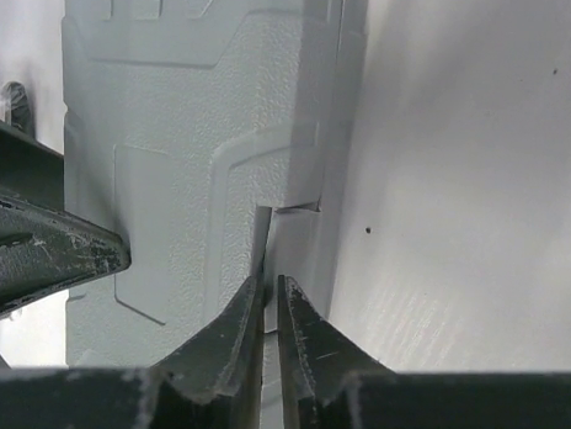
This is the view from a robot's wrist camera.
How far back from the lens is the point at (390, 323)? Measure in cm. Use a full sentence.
The distance between the lens and the point at (390, 323) is 18.0cm.
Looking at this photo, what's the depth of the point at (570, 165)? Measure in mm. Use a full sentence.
The distance between the lens and the point at (570, 165) is 141mm.
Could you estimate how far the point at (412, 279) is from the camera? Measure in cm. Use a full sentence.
Relative to the camera, the point at (412, 279) sits at a depth of 17.3cm.
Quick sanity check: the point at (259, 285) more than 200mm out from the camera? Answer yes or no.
no
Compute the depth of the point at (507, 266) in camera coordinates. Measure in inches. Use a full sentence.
The camera is separated from the point at (507, 266) by 6.1in.
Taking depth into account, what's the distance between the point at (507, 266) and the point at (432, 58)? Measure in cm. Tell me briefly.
Straight-line distance, the point at (507, 266) to the point at (432, 58): 7.1cm.
